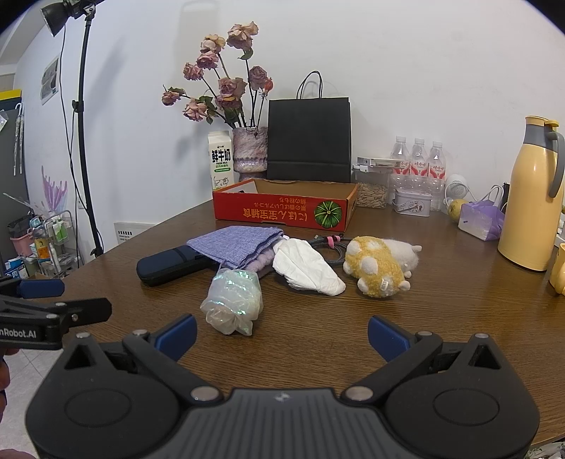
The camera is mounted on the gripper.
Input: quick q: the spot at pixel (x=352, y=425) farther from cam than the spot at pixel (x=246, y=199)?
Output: no
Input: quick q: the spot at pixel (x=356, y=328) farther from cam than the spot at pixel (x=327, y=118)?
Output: no
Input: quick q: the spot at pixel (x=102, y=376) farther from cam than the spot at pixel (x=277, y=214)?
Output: no
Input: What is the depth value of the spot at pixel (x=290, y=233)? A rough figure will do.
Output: 533 millimeters
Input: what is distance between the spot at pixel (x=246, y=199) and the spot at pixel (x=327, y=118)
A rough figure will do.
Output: 344 millimeters
